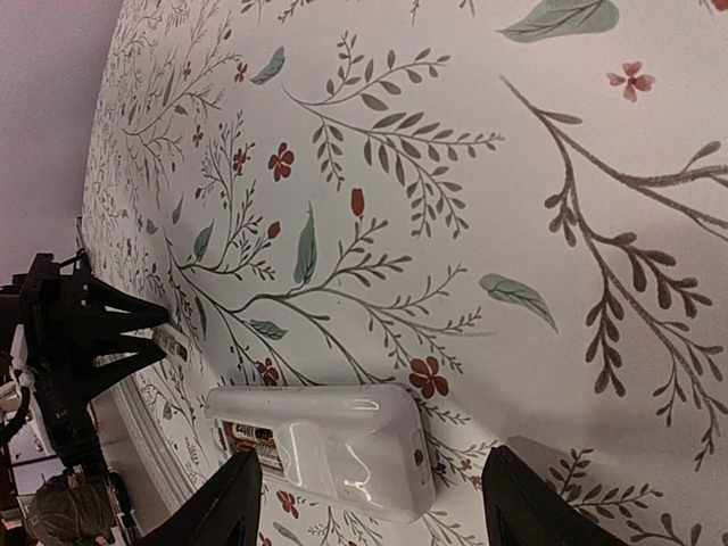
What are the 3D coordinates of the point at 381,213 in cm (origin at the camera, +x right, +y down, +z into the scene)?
(0.5, -1.9, 12.5)

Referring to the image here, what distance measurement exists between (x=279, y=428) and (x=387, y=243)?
0.262ft

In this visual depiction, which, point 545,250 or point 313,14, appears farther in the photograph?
point 313,14

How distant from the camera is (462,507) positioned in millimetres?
110

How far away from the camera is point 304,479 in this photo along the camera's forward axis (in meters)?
0.129

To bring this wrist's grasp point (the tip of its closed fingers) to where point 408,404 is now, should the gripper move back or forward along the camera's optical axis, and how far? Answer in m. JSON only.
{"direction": "forward", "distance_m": 0.021}

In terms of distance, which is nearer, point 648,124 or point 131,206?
point 648,124

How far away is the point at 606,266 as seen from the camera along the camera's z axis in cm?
8.1

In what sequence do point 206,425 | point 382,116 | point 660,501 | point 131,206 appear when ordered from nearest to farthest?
point 660,501 → point 382,116 → point 206,425 → point 131,206

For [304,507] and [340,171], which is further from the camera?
[304,507]

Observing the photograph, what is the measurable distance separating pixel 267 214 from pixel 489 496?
0.138 m

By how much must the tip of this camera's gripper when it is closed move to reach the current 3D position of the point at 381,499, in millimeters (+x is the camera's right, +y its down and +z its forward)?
(4, 20, 15)

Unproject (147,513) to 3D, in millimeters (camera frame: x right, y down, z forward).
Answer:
(-337, 374, 452)

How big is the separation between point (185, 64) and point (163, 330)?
0.653 feet

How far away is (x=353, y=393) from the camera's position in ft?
0.396

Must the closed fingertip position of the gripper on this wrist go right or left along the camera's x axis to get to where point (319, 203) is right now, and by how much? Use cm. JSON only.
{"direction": "left", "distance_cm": 1.9}

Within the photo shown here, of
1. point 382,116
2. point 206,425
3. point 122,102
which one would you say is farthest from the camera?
point 122,102

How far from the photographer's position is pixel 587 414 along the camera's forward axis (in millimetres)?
84

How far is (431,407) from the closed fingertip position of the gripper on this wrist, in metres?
0.032

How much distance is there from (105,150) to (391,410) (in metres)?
0.502

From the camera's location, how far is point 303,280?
0.153m

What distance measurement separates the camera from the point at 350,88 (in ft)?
0.425

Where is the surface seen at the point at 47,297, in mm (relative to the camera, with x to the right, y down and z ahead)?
(-201, 17, 187)

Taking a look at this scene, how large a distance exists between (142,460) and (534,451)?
0.467 meters

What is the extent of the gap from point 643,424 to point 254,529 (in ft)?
0.338

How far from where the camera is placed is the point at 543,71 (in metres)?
0.086

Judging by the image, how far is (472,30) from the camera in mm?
97
